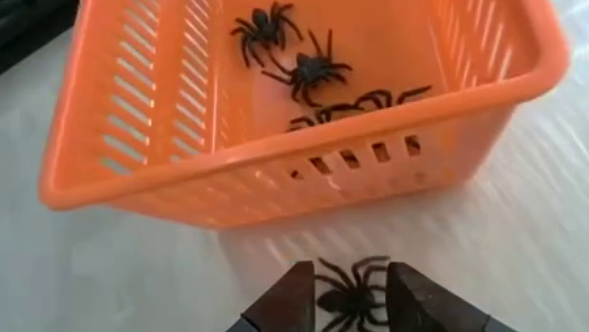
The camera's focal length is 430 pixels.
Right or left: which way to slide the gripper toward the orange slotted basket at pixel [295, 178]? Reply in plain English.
Looks like left.
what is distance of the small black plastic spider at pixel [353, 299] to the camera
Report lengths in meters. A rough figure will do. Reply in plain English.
0.12 meters.
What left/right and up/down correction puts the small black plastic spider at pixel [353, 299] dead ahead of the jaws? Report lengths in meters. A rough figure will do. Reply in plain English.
Move 0.00 meters left and 0.01 meters down.
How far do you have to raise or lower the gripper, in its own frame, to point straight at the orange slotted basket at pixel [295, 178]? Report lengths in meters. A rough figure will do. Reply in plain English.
Looks like 0.03 meters up.
